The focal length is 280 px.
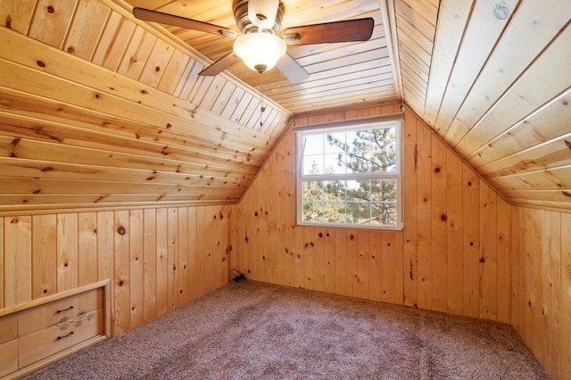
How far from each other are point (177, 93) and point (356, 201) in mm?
2028

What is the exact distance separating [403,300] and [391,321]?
1.31ft

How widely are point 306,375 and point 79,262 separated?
1788 millimetres

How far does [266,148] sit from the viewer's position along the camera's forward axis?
126 inches

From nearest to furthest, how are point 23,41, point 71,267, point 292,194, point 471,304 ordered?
point 23,41 → point 71,267 → point 471,304 → point 292,194

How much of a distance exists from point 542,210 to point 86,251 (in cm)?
323

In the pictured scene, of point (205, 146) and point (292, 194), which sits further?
point (292, 194)

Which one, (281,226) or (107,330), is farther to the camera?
(281,226)

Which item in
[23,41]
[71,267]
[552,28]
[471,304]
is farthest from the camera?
[471,304]

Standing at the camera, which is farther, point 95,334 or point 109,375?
point 95,334

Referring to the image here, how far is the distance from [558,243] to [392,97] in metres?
1.66

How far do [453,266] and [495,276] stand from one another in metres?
0.32

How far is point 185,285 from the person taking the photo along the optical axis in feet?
9.52

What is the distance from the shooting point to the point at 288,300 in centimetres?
290

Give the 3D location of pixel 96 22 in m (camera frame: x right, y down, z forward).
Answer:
(-0.86, -0.77, 1.27)

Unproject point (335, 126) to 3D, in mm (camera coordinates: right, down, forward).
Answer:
(536, -679, 2947)

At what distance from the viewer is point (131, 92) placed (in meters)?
1.62

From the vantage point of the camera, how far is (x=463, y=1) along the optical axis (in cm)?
81

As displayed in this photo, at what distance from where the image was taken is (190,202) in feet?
9.75

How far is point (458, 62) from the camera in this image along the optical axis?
44.9 inches

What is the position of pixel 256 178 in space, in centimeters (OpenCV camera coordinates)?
(-36, -14, 348)

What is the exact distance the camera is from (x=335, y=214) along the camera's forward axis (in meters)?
3.10

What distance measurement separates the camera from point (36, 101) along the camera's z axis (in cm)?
132
